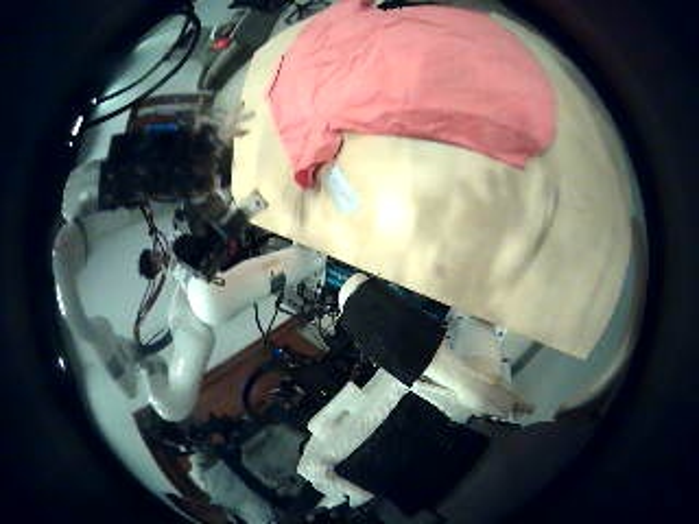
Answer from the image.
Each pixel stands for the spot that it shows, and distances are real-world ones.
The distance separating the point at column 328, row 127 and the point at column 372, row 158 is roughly 108 millimetres.
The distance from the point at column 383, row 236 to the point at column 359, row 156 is 155 millimetres.
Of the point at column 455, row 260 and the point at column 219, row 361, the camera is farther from the point at column 219, row 361.
